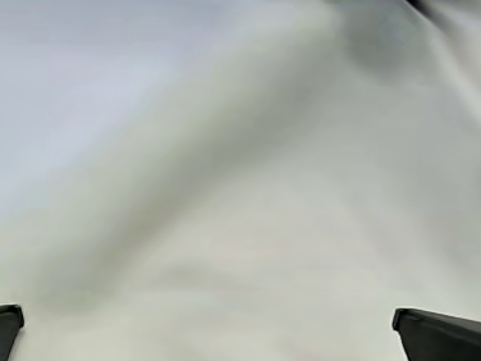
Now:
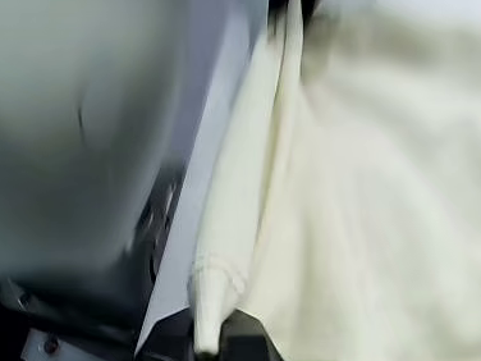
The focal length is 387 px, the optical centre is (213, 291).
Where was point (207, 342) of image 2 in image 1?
moved
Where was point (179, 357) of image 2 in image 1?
on the gripper
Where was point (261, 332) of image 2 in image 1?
on the gripper
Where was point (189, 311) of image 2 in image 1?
on the gripper
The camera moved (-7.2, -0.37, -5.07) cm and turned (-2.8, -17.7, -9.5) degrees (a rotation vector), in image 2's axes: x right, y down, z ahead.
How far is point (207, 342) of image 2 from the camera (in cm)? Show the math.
Match in image 1: it moved, so can't triangulate
Estimated depth ≈ 7.6 cm
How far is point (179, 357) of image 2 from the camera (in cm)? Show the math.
Match in image 1: it moves with the camera, so can't triangulate
Estimated depth ≈ 7.0 cm
